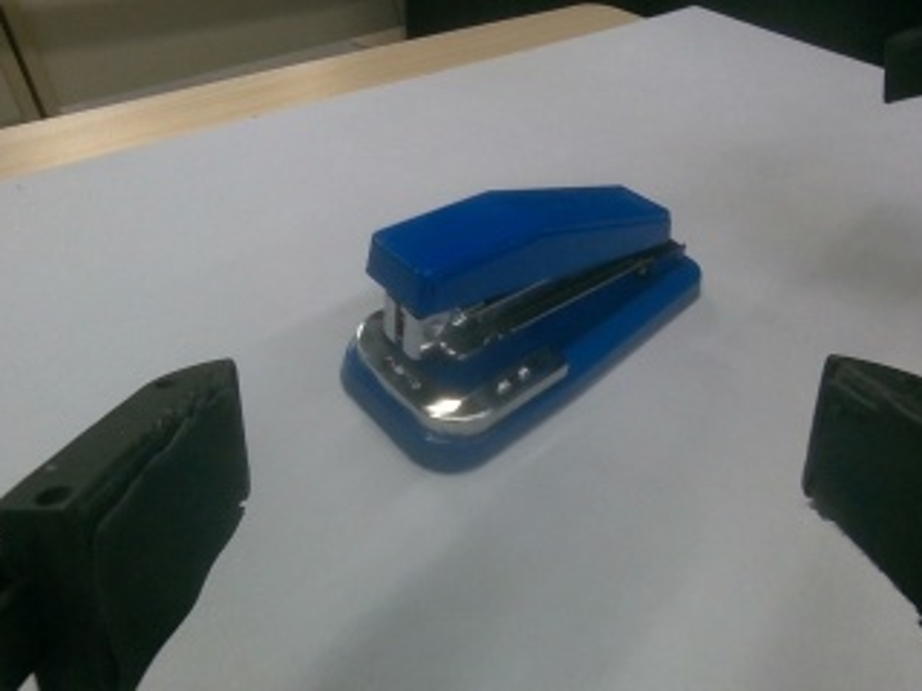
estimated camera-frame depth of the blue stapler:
17cm
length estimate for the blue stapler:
11cm
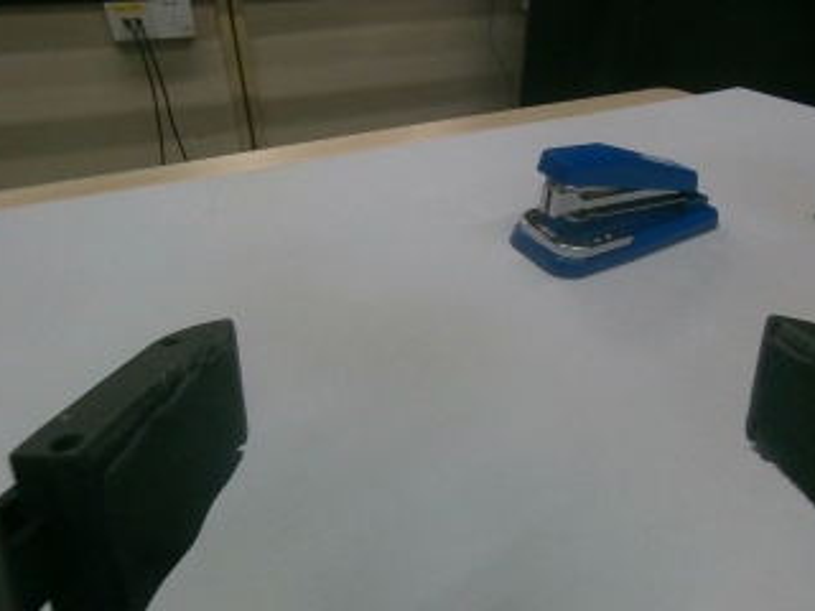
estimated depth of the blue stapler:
31cm
